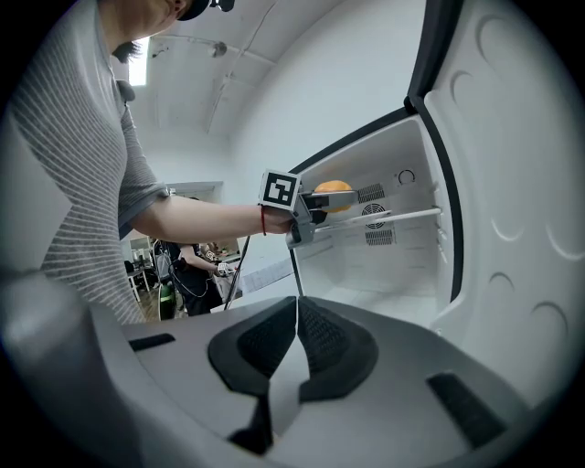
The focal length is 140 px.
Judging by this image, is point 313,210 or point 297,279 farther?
point 297,279

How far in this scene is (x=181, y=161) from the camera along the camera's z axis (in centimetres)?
173.0

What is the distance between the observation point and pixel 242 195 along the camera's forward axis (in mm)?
2094

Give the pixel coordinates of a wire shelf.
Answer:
(383, 219)

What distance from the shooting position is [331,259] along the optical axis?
1.697 feet

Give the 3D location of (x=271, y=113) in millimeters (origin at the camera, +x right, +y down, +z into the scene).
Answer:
(-278, -1314, 1277)

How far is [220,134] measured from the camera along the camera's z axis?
2.181 meters

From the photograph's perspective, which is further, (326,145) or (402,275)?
(326,145)

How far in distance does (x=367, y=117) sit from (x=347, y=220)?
0.801 m

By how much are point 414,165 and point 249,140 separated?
6.667 ft

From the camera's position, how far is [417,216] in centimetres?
21.1

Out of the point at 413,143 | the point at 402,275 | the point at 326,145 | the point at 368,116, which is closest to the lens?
the point at 413,143

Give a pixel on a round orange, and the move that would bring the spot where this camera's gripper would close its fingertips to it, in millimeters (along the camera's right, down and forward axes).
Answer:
(333,186), offset (85, -146, 171)

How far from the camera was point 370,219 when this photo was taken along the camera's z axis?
0.908 feet

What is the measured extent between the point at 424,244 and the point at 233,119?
2928mm

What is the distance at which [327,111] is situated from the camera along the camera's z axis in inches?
32.40

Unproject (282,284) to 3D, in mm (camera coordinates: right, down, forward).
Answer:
(-80, 338, 831)

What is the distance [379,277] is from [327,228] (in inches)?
10.52

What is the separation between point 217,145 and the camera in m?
2.138
